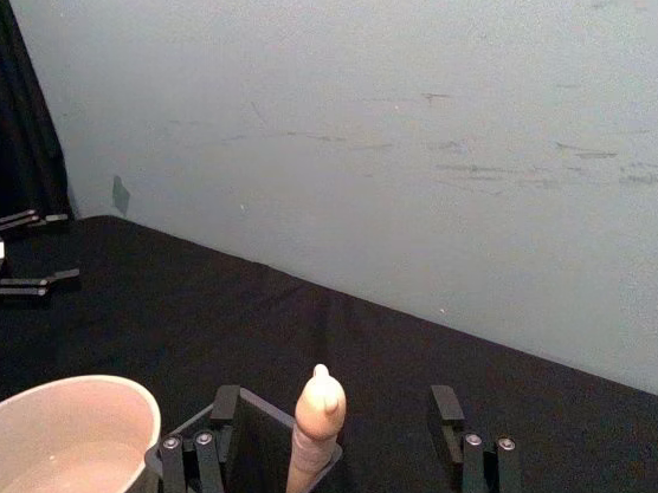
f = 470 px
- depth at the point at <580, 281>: 381 millimetres
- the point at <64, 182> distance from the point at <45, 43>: 279 millimetres
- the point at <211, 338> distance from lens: 470 millimetres
